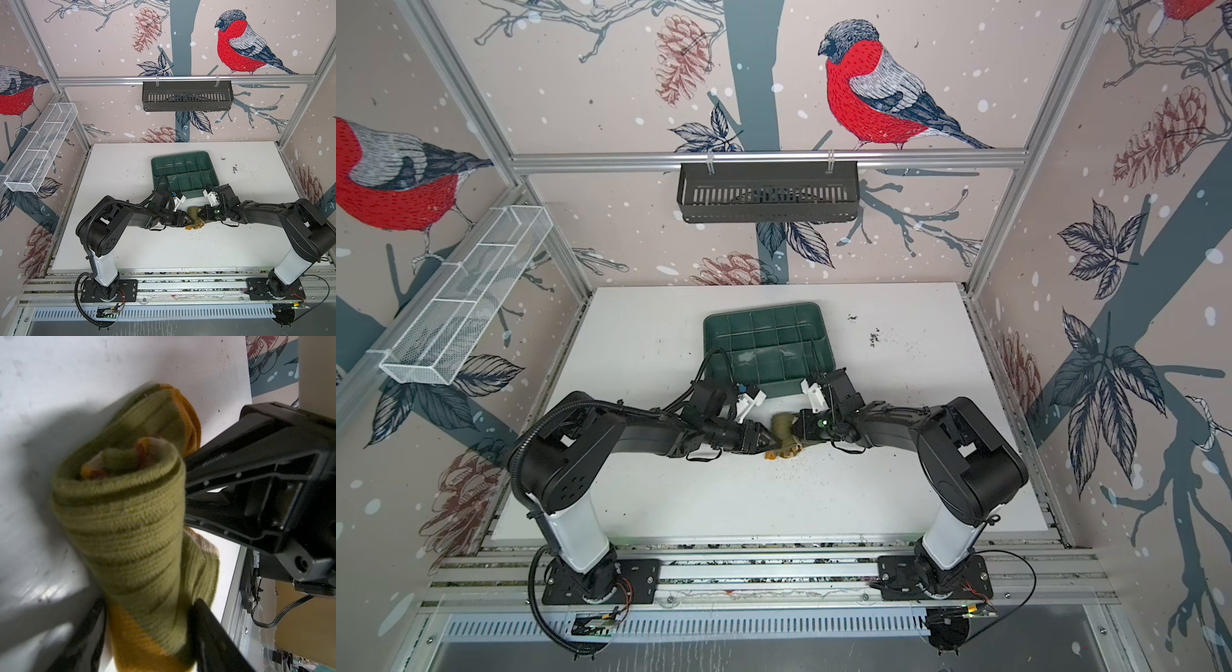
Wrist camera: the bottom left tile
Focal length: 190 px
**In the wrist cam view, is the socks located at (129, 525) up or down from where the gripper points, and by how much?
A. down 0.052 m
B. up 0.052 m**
B

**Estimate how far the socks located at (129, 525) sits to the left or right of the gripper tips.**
Left 0.005 m.

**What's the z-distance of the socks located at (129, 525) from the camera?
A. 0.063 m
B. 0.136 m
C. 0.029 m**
A

